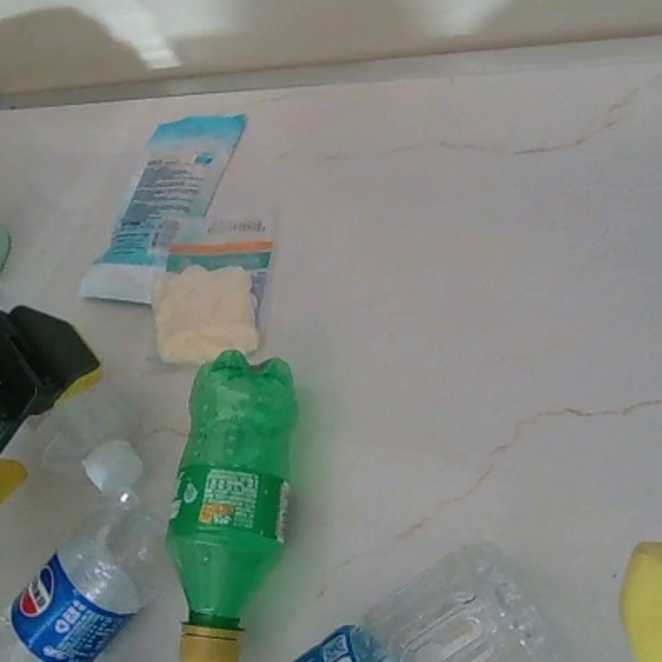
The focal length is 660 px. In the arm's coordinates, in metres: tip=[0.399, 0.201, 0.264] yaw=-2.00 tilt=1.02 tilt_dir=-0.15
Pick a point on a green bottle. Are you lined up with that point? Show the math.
Green bottle: at (229, 509)
Spot straight below the gripper: (519, 655)
Gap right in the image ≈ -0.122 m
Gap up in the image ≈ 0.064 m
Image right, in the arm's axes = (cos(yaw), sin(yaw)) = (cos(-2.00), sin(-2.00)) = (-0.416, -0.909)
Image up, in the arm's axes = (-sin(yaw), cos(yaw)) = (0.909, -0.416)
Move = gap right × image right + gap up × image up = -0.122 × (-0.416, -0.909) + 0.064 × (0.909, -0.416) = (0.109, 0.084) m
Target = tip + move = (0.399, 0.201) + (0.109, 0.084) = (0.508, 0.285) m
Distance to move = √(0.109² + 0.084²) = 0.138 m
Lined up (within 0.02 m)? 0.138 ≥ 0.02, so no
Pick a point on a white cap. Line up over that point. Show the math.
White cap: at (114, 464)
Spot straight below the gripper: (519, 655)
Gap right in the image ≈ -0.209 m
Gap up in the image ≈ 0.102 m
Image right, in the arm's axes = (cos(yaw), sin(yaw)) = (cos(-2.00), sin(-2.00)) = (-0.416, -0.909)
Image up, in the arm's axes = (-sin(yaw), cos(yaw)) = (0.909, -0.416)
Move = gap right × image right + gap up × image up = -0.209 × (-0.416, -0.909) + 0.102 × (0.909, -0.416) = (0.180, 0.148) m
Target = tip + move = (0.399, 0.201) + (0.180, 0.148) = (0.579, 0.349) m
Distance to move = √(0.180² + 0.148²) = 0.233 m
Lined up before moving (within 0.02 m)? 0.233 ≥ 0.02, so no
